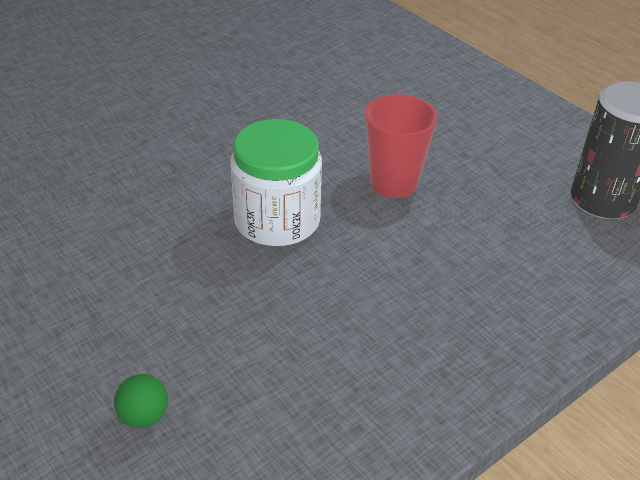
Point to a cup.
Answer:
(398, 150)

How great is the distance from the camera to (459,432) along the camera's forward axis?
614mm

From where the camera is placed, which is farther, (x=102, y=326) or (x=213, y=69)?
(x=213, y=69)

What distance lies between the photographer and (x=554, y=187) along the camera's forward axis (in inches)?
32.85

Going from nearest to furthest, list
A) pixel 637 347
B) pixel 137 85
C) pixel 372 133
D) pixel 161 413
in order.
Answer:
pixel 161 413 → pixel 637 347 → pixel 372 133 → pixel 137 85

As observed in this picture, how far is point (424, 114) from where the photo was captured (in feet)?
2.613

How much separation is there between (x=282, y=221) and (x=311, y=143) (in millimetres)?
75

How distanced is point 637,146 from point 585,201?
82 millimetres

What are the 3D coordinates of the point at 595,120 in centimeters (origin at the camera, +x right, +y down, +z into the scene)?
(25.7, -11.1, 75.2)

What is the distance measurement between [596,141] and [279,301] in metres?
0.332

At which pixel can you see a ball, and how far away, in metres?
(141,401), 0.586 metres

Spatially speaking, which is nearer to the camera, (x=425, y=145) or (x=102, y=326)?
(x=102, y=326)

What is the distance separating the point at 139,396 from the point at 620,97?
1.634 ft

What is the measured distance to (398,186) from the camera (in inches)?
31.63

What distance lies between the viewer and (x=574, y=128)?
91.3 cm

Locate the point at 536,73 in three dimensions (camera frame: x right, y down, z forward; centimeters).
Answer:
(66.2, -50.9, 246.4)

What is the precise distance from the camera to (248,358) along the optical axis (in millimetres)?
662

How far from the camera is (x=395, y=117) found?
813 millimetres

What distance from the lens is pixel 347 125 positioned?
35.74 inches
